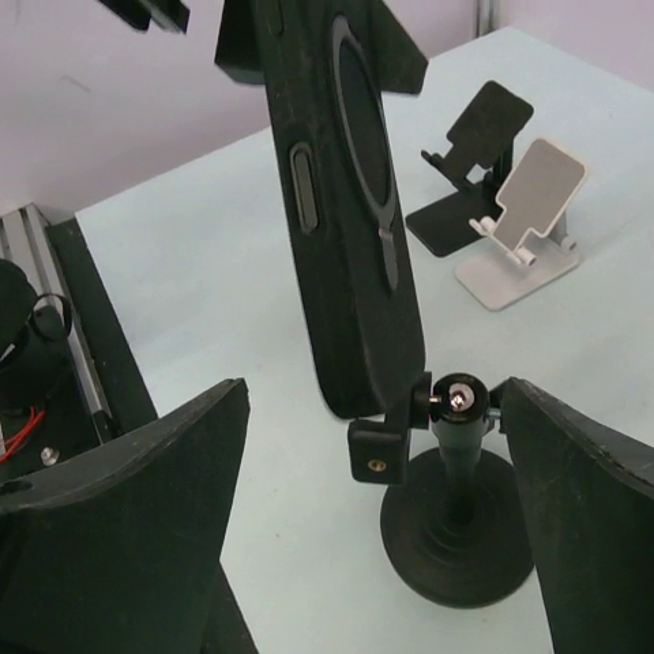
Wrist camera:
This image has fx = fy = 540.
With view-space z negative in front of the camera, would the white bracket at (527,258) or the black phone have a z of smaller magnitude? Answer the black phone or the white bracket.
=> the black phone
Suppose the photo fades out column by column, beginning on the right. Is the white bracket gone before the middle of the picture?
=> yes
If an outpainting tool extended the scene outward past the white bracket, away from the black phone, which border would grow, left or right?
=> right
